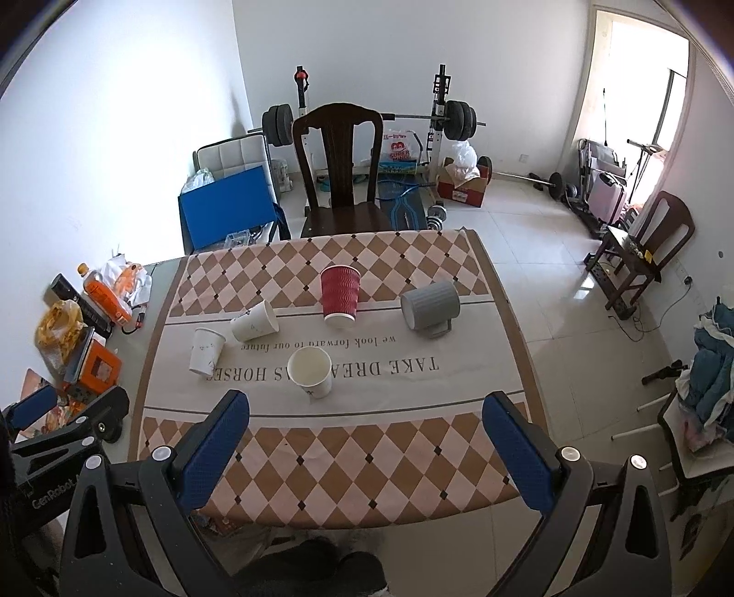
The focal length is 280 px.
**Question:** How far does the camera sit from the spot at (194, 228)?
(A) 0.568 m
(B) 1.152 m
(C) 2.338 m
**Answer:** B

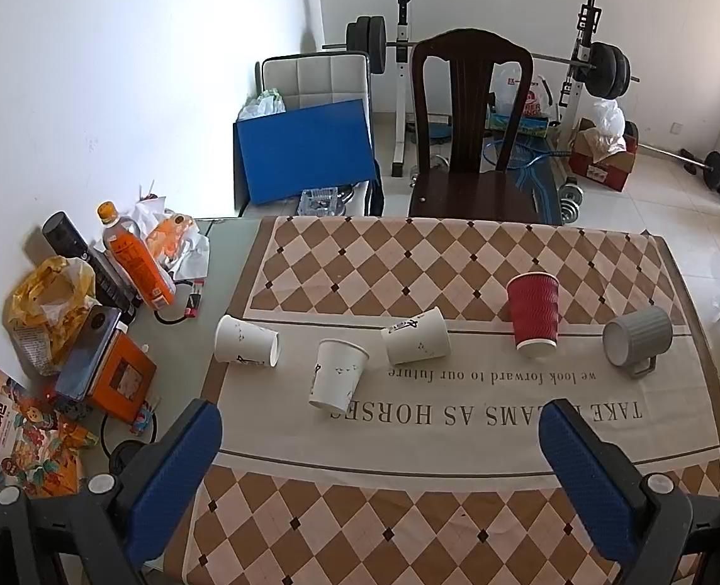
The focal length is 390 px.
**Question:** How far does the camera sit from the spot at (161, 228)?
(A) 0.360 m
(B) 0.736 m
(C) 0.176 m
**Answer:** B

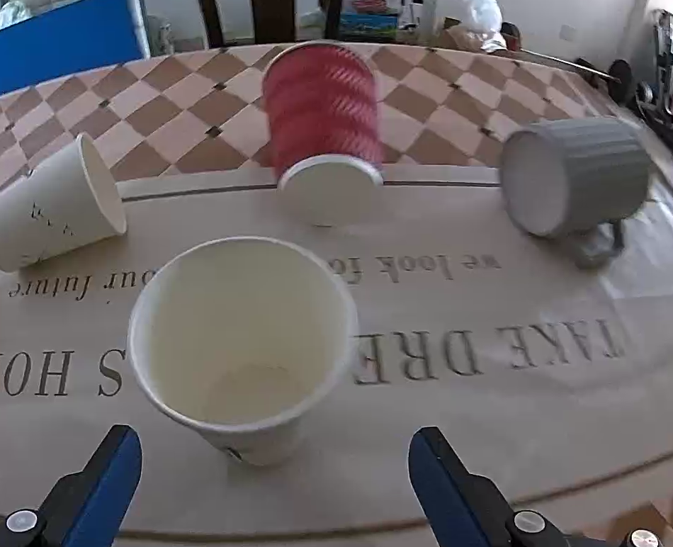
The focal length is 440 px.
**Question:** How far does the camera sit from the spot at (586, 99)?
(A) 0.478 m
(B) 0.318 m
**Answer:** A

